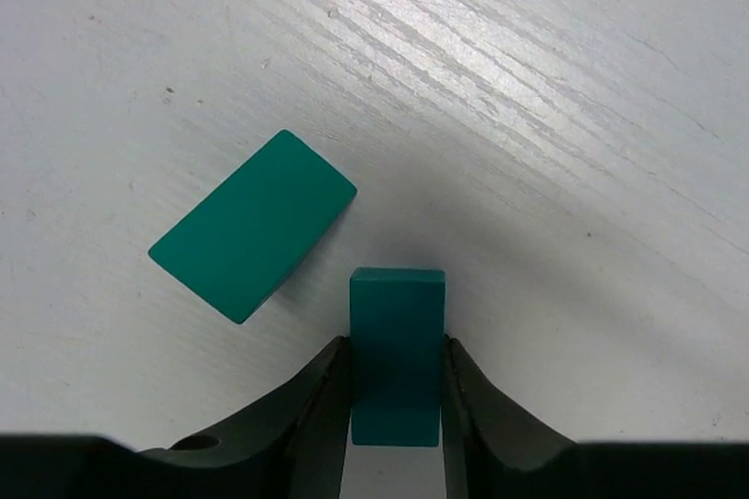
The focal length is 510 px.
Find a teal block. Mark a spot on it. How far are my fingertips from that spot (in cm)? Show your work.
Where the fingertips would meet: at (397, 350), depth ≈ 14.9 cm
Teal block: at (245, 239), depth ≈ 11.9 cm
Forward = object depth - fingertip depth = 11.9 - 14.9 = -3.0 cm
Right of the fingertips ≈ -3.4 cm
Down from the fingertips ≈ -2.9 cm
Distance = √(forward² + right² + down²) = √((-3.0)² + (-3.4)² + (-2.9)²) = 5.4 cm
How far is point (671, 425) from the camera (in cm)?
15.7
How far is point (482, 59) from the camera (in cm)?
12.8
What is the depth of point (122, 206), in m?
0.140
